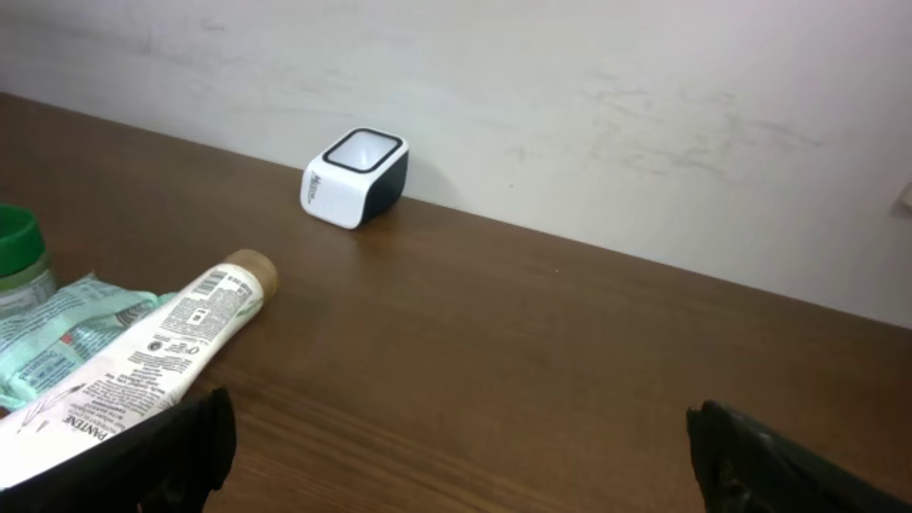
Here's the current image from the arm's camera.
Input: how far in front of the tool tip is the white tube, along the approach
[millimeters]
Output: 139 mm more.
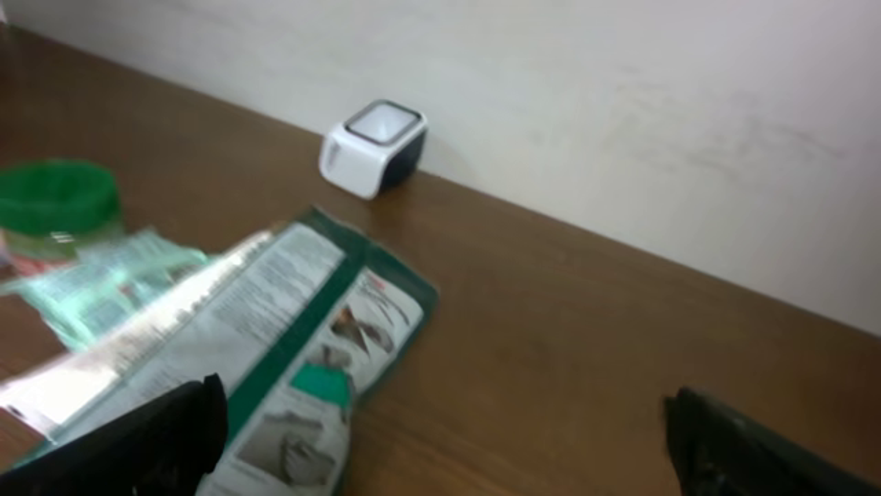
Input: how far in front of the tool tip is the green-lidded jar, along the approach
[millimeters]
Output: 202 mm more.
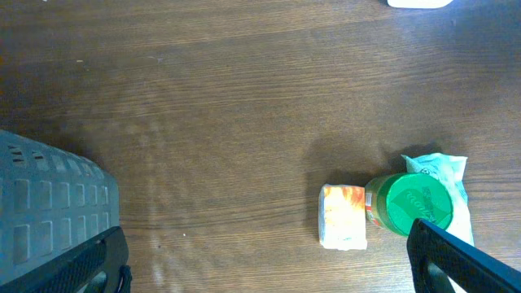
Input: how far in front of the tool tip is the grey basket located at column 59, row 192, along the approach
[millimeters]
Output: 126 mm more.
